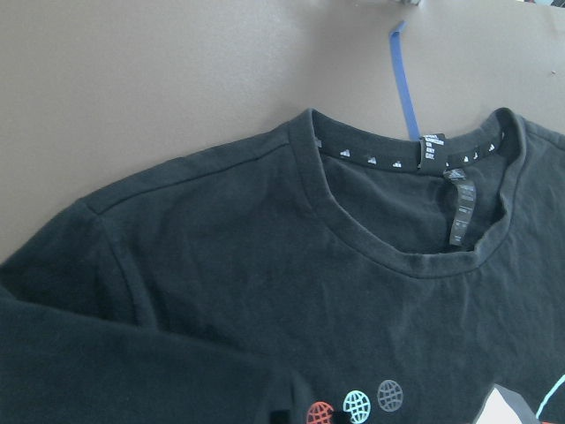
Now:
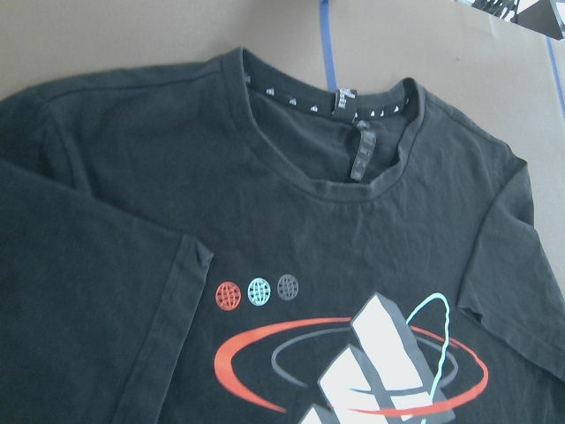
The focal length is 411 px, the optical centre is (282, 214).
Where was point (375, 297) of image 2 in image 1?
[495, 391]
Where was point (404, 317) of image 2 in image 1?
[533, 411]
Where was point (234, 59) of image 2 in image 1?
[303, 126]
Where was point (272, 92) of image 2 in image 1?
[347, 154]
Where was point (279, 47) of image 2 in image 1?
[350, 98]
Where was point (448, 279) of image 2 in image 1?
out of view
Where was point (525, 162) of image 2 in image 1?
out of view
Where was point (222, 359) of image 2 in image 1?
out of view
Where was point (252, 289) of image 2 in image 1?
[348, 406]
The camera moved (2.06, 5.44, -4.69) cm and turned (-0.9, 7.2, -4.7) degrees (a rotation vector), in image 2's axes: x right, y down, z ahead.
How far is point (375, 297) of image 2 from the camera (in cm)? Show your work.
Match in image 1: (495, 391)
Lens distortion: small
Corrected for the turn = (495, 391) rotated by (0.9, -7.2, 4.7) degrees = (418, 388)
Parallax in y = 388 − 297 = 91 px
Pixels from centre = 388 − 214 = 174 px
Depth = (focal length × move down − pixels from centre × move ahead) / parallax = (411 × 5.44 − 174 × (-4.69)) / 91 = (2235.84 − (-816.06)) / 91 = 3051.9 / 91 = 33.5 cm
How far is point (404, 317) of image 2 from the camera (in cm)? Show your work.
Match in image 1: (533, 411)
Lens distortion: small
Corrected for the turn = (533, 411) rotated by (0.9, -7.2, 4.7) degrees = (450, 408)
Parallax in y = 408 − 317 = 91 px
Pixels from centre = 408 − 214 = 194 px
Depth = (focal length × move down − pixels from centre × move ahead) / parallax = (411 × 5.44 − 194 × (-4.69)) / 91 = (2235.84 − (-909.86)) / 91 = 3145.7 / 91 = 34.6 cm
